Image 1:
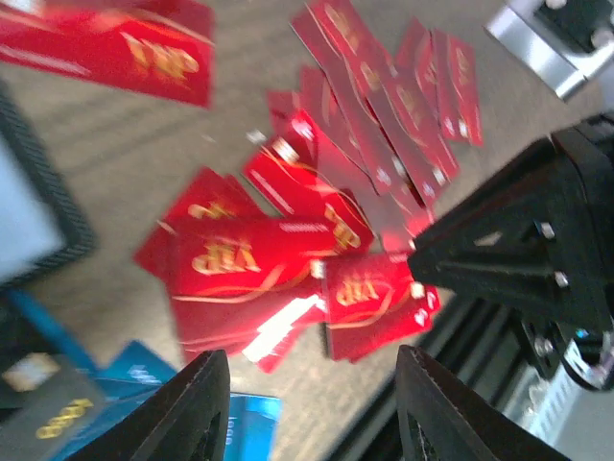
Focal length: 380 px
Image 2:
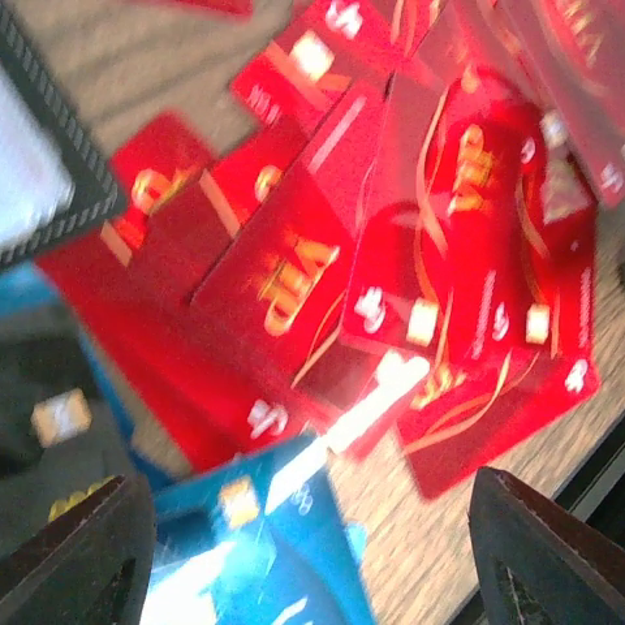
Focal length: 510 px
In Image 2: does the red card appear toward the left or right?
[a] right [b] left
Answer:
a
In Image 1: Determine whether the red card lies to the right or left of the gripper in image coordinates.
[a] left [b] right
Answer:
b
